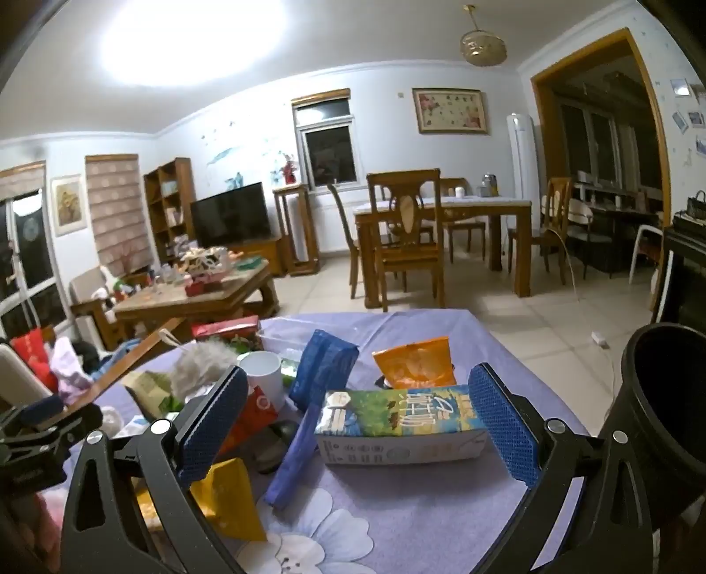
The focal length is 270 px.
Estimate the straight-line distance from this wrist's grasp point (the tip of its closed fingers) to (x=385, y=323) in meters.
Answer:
0.263

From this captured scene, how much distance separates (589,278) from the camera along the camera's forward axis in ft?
6.415

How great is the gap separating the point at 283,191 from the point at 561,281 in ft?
10.158

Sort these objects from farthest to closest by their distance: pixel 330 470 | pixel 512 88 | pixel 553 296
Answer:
1. pixel 512 88
2. pixel 553 296
3. pixel 330 470

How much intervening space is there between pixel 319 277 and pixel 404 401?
2.917 m

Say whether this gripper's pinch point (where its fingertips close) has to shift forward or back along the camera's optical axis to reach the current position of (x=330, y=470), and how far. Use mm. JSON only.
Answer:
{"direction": "forward", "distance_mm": 50}

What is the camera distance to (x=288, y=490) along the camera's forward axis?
16.1cm

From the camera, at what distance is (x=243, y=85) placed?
8.809 feet

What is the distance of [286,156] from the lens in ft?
9.760

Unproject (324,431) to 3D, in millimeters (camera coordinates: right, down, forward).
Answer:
(-21, 93, 170)

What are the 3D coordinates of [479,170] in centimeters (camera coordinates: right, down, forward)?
(162.1, -161.5, 300.9)

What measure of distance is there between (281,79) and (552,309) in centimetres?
403.9

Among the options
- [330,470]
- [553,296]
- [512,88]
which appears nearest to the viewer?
[330,470]

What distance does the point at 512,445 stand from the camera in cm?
7.0

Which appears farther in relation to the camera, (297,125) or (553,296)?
(297,125)

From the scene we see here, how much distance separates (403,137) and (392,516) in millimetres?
3628

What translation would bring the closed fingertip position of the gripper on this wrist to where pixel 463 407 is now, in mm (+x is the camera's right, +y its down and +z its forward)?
(77, 43, 42)

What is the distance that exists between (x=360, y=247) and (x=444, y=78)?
2.784 metres

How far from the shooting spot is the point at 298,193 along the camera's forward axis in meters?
3.037

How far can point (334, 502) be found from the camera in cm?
15.2

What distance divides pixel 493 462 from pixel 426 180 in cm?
147.1

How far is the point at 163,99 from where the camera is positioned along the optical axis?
2226 millimetres

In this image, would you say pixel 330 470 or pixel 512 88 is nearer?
pixel 330 470

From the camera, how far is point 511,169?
292.5 centimetres

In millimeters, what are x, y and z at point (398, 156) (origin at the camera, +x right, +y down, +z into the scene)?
(554, -1752, 3121)

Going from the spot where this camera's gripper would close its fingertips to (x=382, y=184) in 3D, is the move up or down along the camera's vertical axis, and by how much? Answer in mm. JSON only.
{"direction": "up", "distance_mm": 655}
